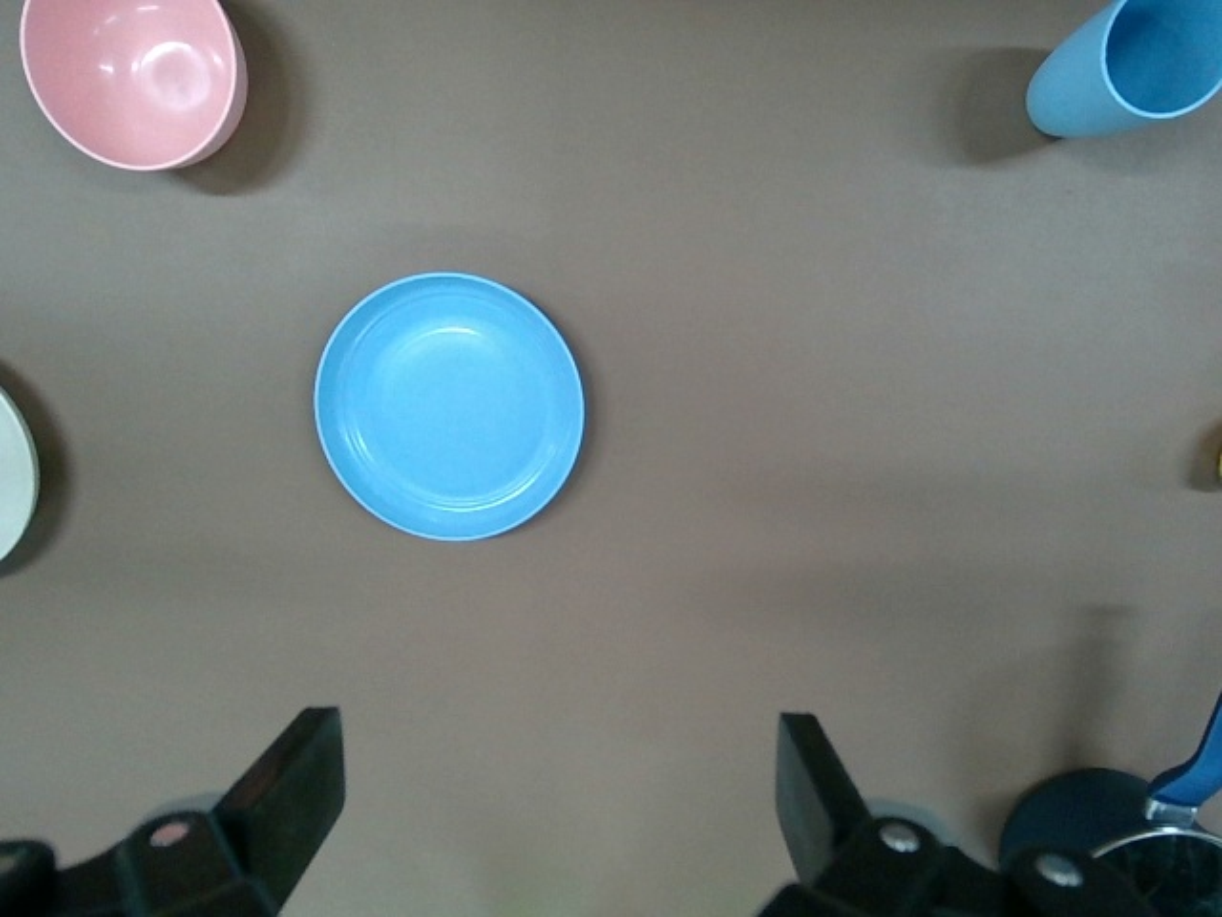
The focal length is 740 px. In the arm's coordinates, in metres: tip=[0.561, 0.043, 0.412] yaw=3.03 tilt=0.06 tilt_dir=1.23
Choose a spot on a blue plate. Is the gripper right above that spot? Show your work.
Blue plate: at (447, 390)
Going straight down, the gripper lands at: (603, 446)
Error right in the picture ≈ -0.116 m
Error up in the picture ≈ 0.044 m
Picture right, in the arm's axes = (cos(yaw), sin(yaw)) = (cos(3.03), sin(3.03)) = (-0.994, 0.111)
Picture up, in the arm's axes = (-sin(yaw), cos(yaw)) = (-0.111, -0.994)
Move = error right × picture right + error up × picture up = -0.116 × (-0.994, 0.111) + 0.044 × (-0.111, -0.994) = (0.110, -0.057) m
Target = tip + move = (0.561, 0.043) + (0.110, -0.057) = (0.671, -0.014) m
Distance to move = √(0.110² + (-0.057)²) = 0.124 m
Lined up (within 0.02 m)? 0.124 ≥ 0.02, so no
